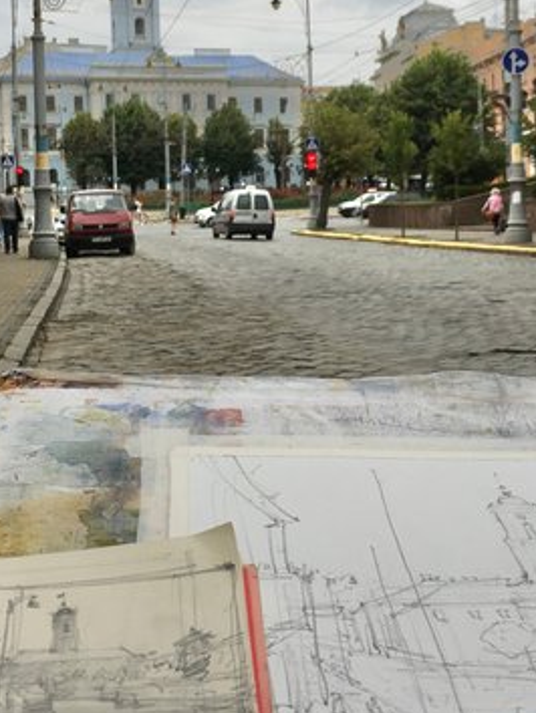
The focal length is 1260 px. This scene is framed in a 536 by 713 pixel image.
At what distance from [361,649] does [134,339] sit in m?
8.71

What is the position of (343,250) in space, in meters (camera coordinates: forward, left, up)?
(30.07, -1.80, 2.53)

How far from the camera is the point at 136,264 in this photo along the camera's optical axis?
26.4 meters

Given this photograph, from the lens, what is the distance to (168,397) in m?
3.66

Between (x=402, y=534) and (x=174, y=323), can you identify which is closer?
(x=402, y=534)

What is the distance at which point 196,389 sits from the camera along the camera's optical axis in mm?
3716

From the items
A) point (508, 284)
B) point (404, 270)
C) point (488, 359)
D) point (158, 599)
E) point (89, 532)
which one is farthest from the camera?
point (404, 270)

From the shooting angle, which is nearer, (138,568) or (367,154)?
(138,568)

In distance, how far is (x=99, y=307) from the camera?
15.2 meters

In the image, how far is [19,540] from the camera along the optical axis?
3.00 meters

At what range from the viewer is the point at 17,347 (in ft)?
34.1

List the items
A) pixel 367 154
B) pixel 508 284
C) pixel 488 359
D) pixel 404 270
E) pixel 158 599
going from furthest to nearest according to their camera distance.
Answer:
pixel 367 154 → pixel 404 270 → pixel 508 284 → pixel 488 359 → pixel 158 599

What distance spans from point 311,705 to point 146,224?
246 feet

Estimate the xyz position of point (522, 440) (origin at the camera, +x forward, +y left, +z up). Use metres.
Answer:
(3.32, -0.66, -0.22)

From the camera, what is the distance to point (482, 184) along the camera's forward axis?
52202 millimetres

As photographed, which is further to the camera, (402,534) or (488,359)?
(488,359)

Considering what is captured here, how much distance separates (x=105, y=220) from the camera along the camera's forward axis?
31230mm

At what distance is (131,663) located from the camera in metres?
2.35

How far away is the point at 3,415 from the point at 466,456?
1.32 m

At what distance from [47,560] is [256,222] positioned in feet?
129

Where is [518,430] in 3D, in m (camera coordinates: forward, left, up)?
(3.47, -0.68, -0.20)

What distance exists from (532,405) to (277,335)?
7389 mm

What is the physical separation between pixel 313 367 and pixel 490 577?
602 cm
